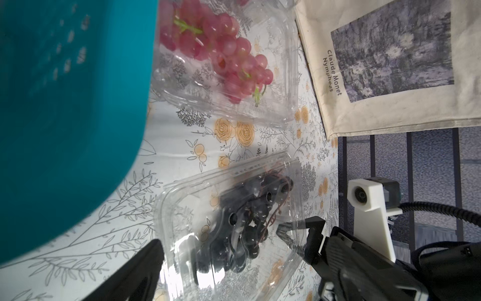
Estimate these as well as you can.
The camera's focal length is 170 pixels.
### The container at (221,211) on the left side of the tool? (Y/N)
Y

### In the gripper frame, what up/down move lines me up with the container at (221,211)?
Move the gripper 6.5 cm down.

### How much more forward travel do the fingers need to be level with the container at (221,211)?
8.7 cm more.

